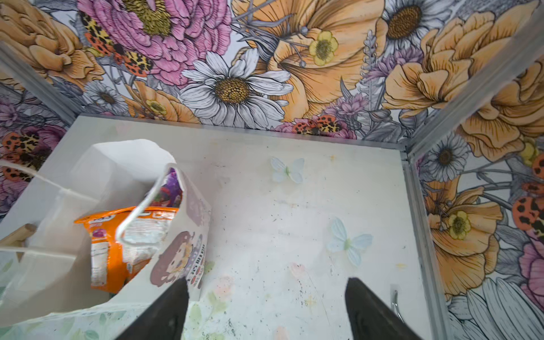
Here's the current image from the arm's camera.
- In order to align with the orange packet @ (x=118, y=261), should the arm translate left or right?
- left
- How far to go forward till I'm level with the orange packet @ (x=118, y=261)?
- about 121 millimeters
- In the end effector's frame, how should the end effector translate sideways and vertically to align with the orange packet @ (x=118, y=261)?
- left 195 millimeters, then down 116 millimeters
